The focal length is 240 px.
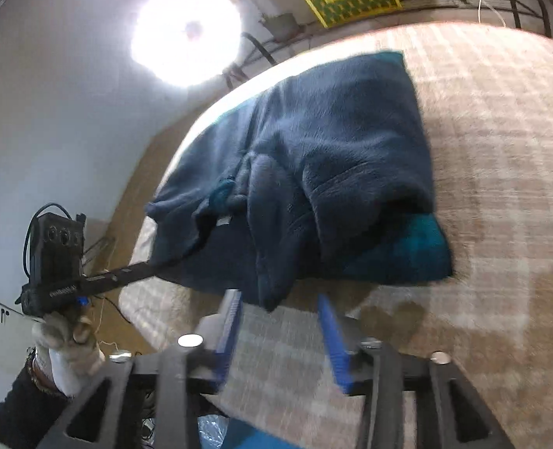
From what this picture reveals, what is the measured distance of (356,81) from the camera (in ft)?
0.478

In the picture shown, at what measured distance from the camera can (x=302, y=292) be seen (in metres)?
0.213

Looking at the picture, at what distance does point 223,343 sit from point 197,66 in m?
0.883

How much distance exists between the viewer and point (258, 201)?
16.1 cm

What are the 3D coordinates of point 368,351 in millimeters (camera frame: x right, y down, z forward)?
(29, 40, 65)

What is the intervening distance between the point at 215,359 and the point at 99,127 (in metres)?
2.826

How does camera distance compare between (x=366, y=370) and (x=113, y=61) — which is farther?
(x=113, y=61)

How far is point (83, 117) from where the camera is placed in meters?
1.696

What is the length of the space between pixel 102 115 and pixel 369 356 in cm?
283.9

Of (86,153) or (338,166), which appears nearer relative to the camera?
(338,166)

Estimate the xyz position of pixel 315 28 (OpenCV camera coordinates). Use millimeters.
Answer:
(172, -864, 791)

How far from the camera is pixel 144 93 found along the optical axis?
190.4cm

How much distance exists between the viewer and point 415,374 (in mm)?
53

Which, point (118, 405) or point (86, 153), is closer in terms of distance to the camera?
point (118, 405)

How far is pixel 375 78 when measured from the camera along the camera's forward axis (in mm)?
141

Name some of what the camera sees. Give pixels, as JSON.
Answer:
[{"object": "dark blue fleece garment", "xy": [324, 157]}, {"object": "pale checked bedcover", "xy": [499, 165]}, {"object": "glaring ring light", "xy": [186, 33]}]

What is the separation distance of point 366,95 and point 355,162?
0.061 m

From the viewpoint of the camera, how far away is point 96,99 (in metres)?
1.700
